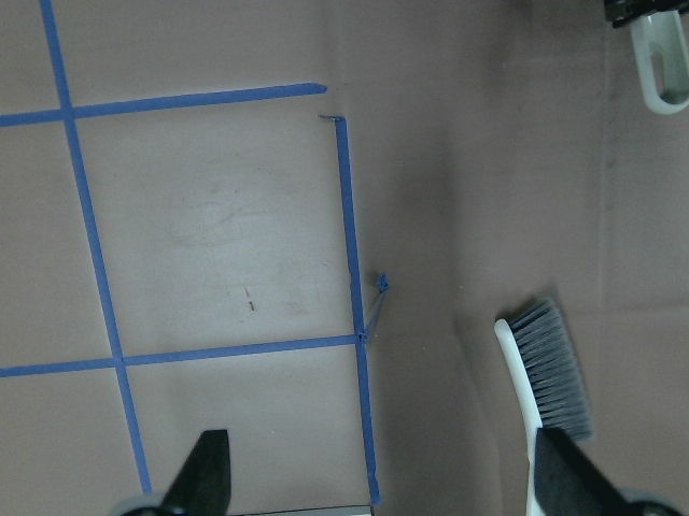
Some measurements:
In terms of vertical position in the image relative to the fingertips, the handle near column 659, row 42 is further up.
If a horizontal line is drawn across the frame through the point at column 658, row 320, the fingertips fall below it.
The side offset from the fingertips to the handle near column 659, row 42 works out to 22.4cm right.
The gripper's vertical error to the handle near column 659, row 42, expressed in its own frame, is 19.8cm up.
